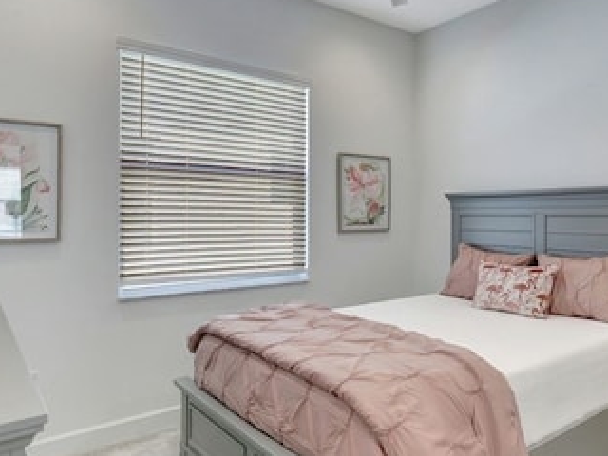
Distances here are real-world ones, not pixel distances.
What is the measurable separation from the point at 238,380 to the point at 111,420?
1.37 meters

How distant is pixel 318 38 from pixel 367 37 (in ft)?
1.73

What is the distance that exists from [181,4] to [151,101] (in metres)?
0.67

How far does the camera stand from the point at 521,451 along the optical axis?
177 centimetres

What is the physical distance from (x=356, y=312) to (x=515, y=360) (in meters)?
1.19

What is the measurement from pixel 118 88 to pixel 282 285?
1712mm

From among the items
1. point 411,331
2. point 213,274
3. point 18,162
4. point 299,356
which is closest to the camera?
point 299,356

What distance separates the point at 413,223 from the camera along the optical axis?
4644 millimetres

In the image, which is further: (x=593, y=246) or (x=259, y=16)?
(x=259, y=16)

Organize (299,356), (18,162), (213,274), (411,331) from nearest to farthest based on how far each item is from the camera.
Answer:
1. (299,356)
2. (411,331)
3. (18,162)
4. (213,274)

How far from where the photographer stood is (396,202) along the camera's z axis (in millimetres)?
4496

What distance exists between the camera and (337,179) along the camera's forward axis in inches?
163

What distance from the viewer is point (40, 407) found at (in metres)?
1.14

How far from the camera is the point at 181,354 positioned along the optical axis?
3572 millimetres

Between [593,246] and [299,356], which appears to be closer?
[299,356]

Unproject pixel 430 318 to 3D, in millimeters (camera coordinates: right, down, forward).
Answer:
(764, 531, 2949)

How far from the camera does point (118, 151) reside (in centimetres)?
334

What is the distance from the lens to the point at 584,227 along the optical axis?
10.3ft

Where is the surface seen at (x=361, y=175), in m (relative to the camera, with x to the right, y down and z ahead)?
(0.52, -0.44, 4.27)

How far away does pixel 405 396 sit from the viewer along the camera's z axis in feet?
5.50

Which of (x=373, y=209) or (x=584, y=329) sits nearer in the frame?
(x=584, y=329)

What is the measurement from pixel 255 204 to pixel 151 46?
4.07 ft

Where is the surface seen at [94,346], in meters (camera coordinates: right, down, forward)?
(-1.19, 0.69, 3.30)
